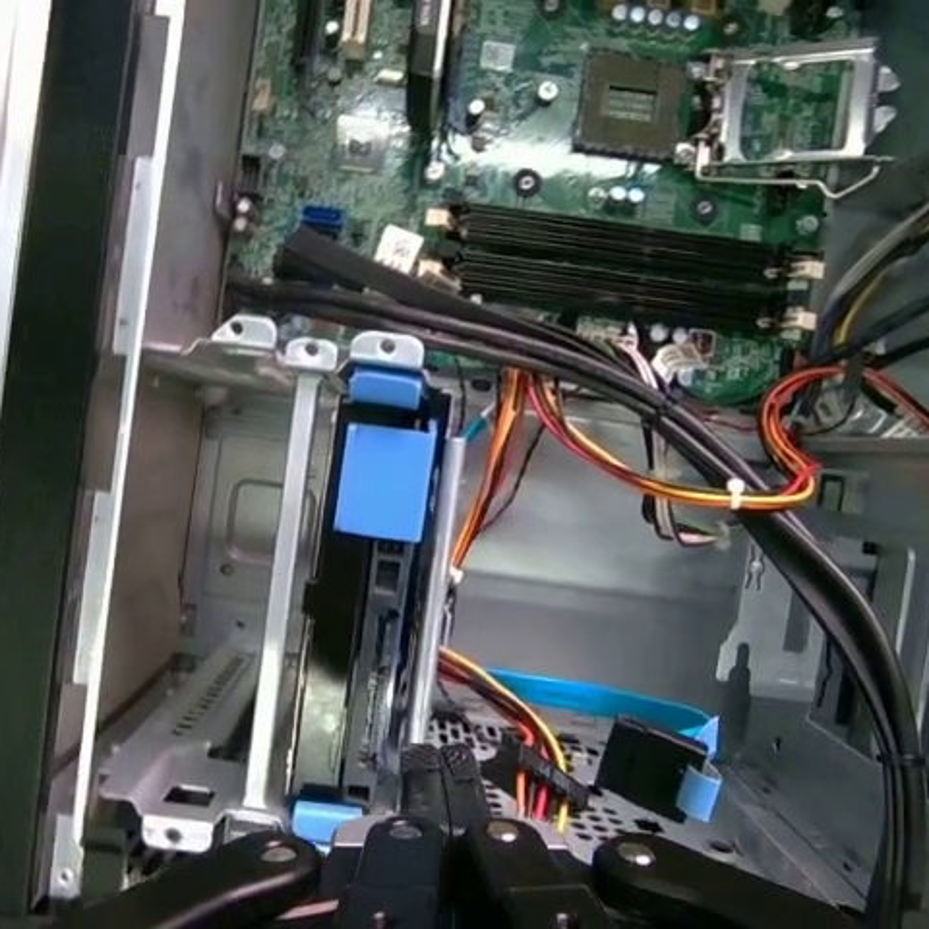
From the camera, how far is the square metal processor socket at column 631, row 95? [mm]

315 millimetres

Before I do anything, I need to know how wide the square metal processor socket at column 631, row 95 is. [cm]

4.1 centimetres

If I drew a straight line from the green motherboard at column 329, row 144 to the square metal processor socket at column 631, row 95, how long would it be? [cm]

12.7 centimetres

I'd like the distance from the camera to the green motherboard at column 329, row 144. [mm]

317 millimetres

